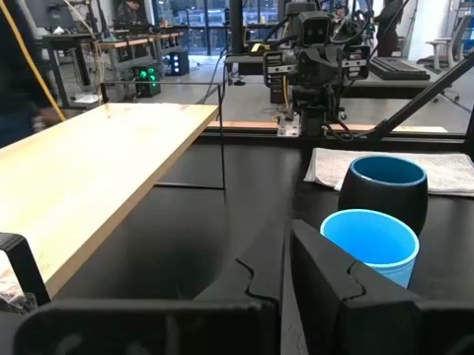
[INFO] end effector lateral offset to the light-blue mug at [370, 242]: 10.8 centimeters right.
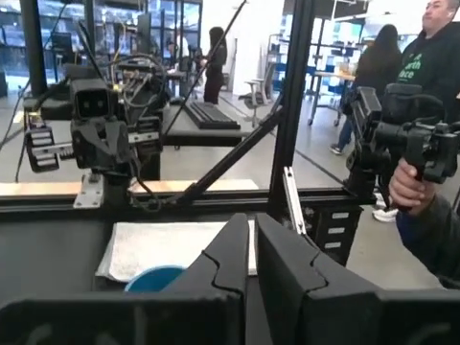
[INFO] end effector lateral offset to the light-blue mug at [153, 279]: 8.5 centimeters left.
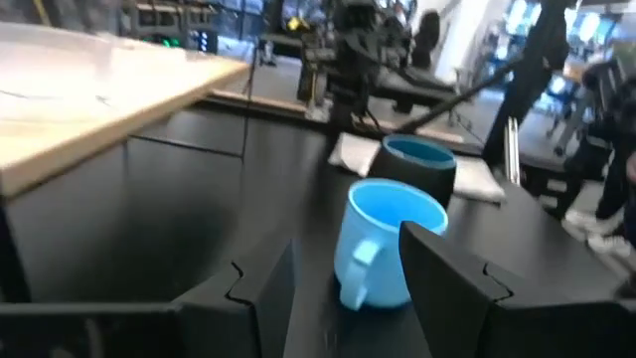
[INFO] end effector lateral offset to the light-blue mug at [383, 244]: 3.8 centimeters right.
